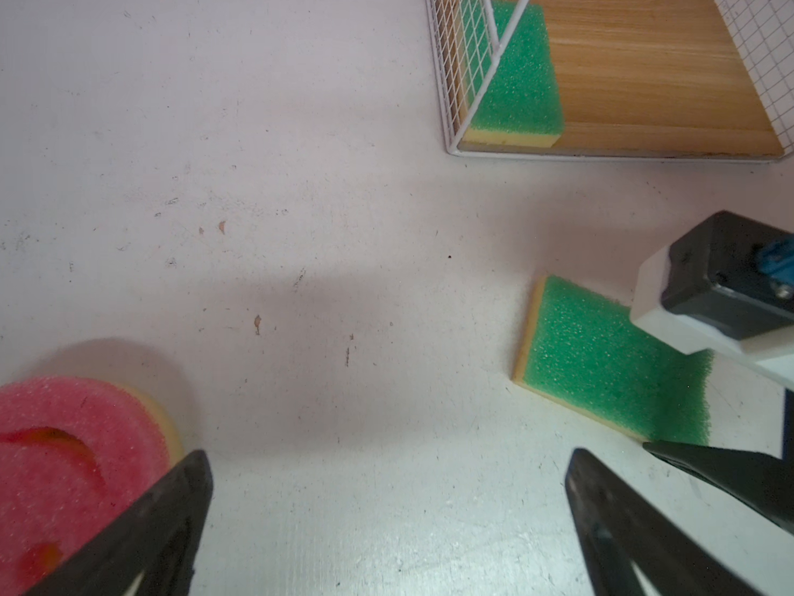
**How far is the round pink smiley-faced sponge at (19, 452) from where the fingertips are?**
16.1 centimetres

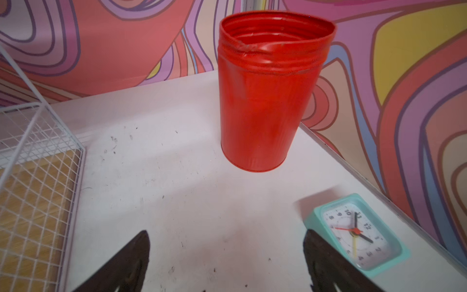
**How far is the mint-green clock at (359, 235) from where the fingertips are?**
13.9 centimetres

